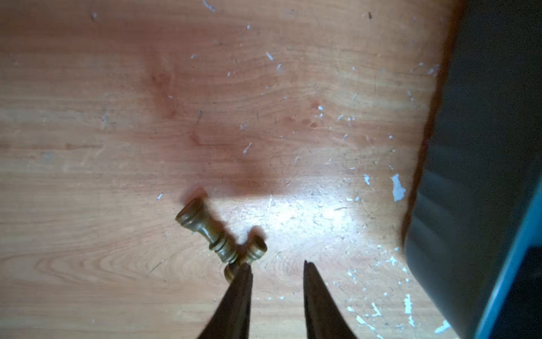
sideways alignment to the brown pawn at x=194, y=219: left 5 centimeters
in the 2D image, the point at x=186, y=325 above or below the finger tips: below
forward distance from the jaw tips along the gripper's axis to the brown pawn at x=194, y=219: 3 centimeters
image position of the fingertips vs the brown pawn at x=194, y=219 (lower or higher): lower
